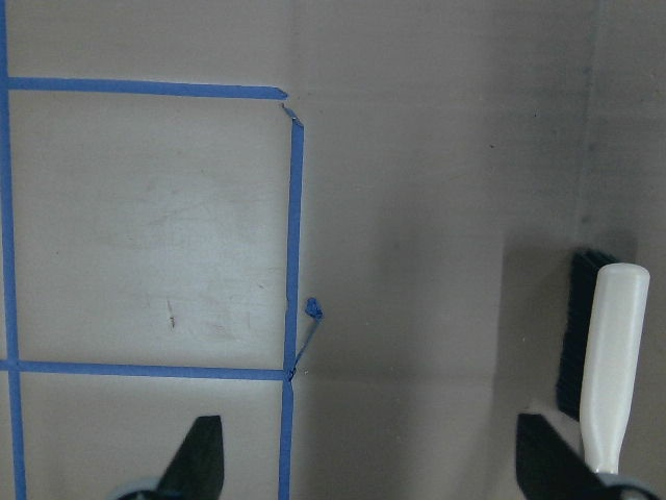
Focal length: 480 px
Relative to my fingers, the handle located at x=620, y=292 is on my right.
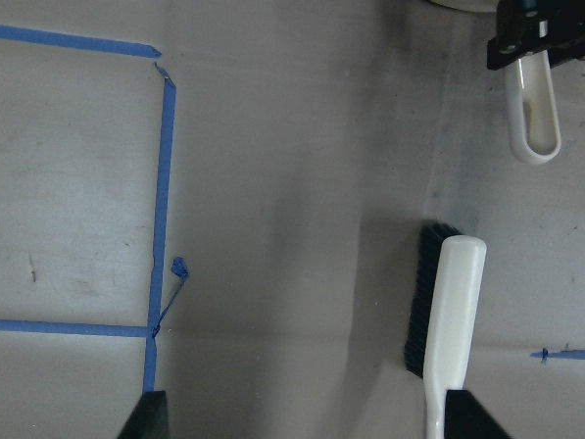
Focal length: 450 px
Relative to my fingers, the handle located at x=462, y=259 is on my right.
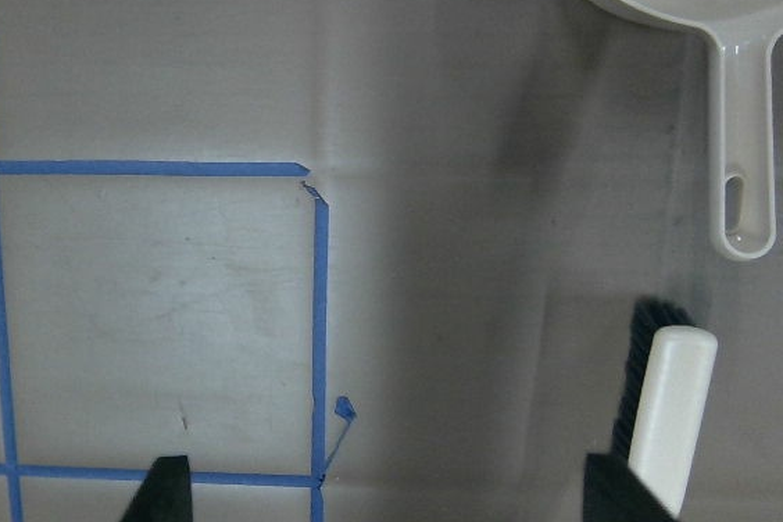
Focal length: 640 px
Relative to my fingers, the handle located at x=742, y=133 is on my right.
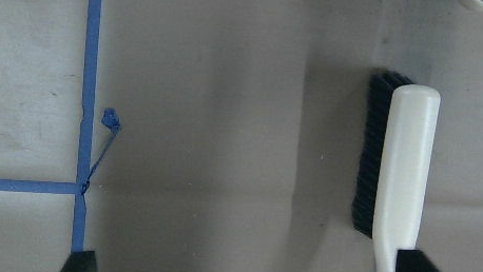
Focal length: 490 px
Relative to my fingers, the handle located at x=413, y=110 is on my right.
